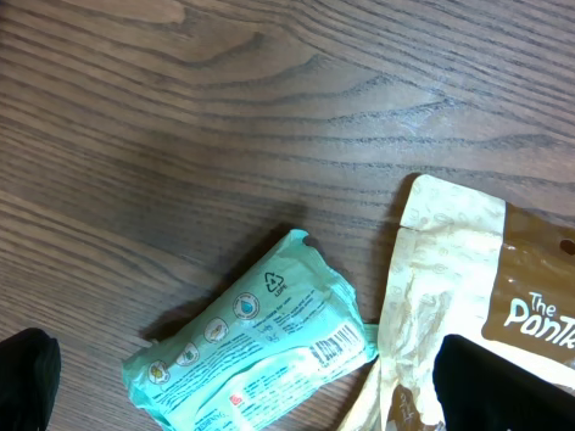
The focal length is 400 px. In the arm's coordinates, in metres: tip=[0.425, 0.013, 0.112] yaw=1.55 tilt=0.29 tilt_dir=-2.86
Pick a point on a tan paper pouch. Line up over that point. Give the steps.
Tan paper pouch: at (506, 280)
Spot straight below the gripper: (259, 237)
Gap right in the image ≈ 0.109 m
Gap up in the image ≈ -0.009 m
Image right, in the arm's axes = (cos(yaw), sin(yaw)) = (cos(1.55), sin(1.55)) = (0.021, 1.000)
Image up, in the arm's axes = (-sin(yaw), cos(yaw)) = (-1.000, 0.021)
Move = gap right × image right + gap up × image up = 0.109 × (0.021, 1.000) + (-0.009) × (-1.000, 0.021) = (0.011, 0.109) m
Goal = tip + move = (0.425, 0.013) + (0.011, 0.109) = (0.436, 0.122) m
Distance to move = √(0.011² + 0.109²) = 0.110 m
Lined up already (within 0.02 m)? 0.110 ≥ 0.02, so no
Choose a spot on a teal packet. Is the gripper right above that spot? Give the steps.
Teal packet: at (279, 337)
Spot straight below the gripper: (259, 237)
Gap right in the image ≈ 0.012 m
Gap up in the image ≈ -0.045 m
Image right, in the arm's axes = (cos(yaw), sin(yaw)) = (cos(1.55), sin(1.55)) = (0.021, 1.000)
Image up, in the arm's axes = (-sin(yaw), cos(yaw)) = (-1.000, 0.021)
Move = gap right × image right + gap up × image up = 0.012 × (0.021, 1.000) + (-0.045) × (-1.000, 0.021) = (0.045, 0.011) m
Goal = tip + move = (0.425, 0.013) + (0.045, 0.011) = (0.470, 0.024) m
Distance to move = √(0.045² + 0.011²) = 0.046 m
Lined up (within 0.02 m)? 0.046 ≥ 0.02, so no
